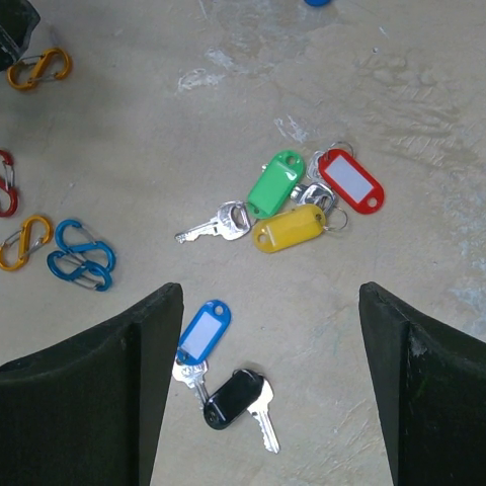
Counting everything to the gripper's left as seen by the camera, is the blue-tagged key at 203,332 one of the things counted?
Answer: yes
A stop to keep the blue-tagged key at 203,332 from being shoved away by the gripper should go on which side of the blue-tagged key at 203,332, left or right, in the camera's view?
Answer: left
